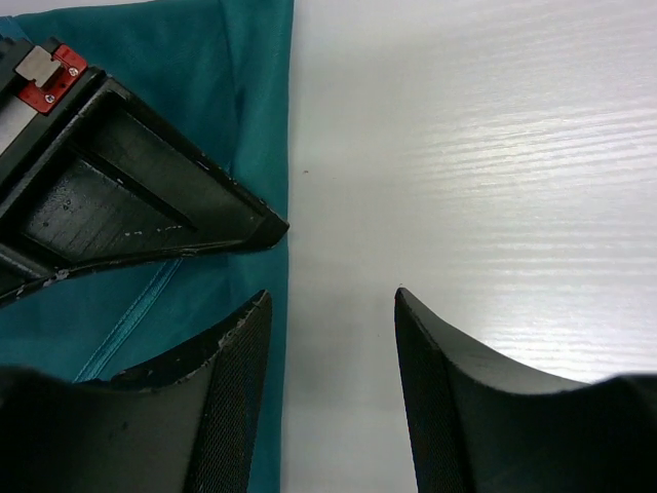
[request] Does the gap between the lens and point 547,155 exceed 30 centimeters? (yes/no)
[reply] No.
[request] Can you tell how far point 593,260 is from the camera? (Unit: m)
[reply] It's about 0.152 meters away.
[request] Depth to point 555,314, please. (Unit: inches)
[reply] Roughly 6.1 inches from the viewpoint.
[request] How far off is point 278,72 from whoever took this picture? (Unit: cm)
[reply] 17.1 centimeters, roughly.
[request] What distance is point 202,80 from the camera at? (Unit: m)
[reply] Roughly 0.187 meters from the viewpoint.
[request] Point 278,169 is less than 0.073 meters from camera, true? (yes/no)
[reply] No.
